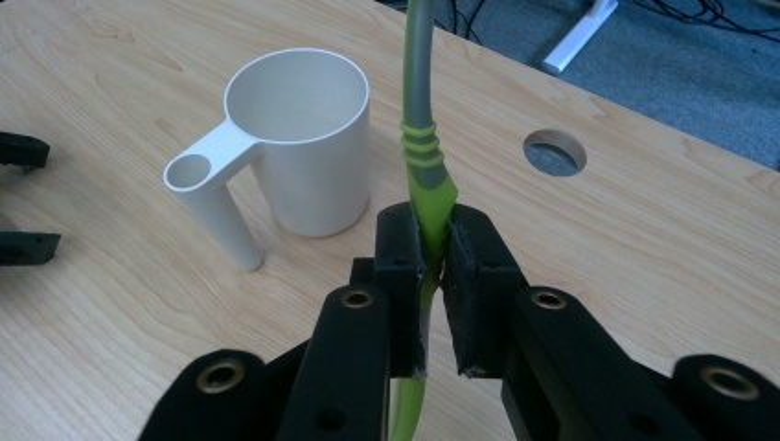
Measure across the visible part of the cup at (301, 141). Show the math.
Physical size ≈ 11.3 cm
Edges: (208, 229), (366, 81)
Size in pixels = √((366 − 208)² + (229 − 81)²) = 216 px
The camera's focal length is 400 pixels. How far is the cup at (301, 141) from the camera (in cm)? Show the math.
Depth = focal length × physical size / size in pixels = 400 × 11.3 / 216 = 20.9 cm
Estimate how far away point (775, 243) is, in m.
0.277
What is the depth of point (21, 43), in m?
0.380
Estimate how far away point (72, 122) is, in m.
0.328
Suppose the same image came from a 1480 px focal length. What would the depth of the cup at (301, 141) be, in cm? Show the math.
Depth = focal length × physical size / size in pixels = 1480 × 11.3 / 216 = 77.4 cm
